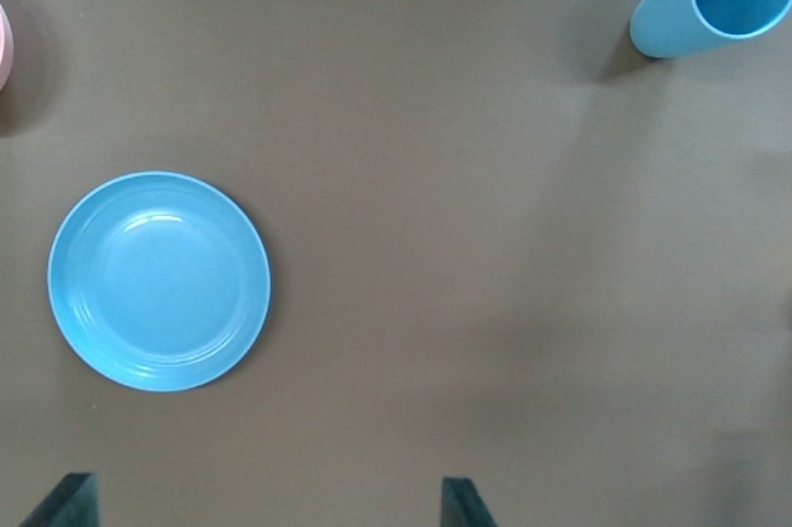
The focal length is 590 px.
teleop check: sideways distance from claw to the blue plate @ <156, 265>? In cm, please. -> left 12.9 cm
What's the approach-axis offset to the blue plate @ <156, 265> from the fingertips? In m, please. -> 0.379 m
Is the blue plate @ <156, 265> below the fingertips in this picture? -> no
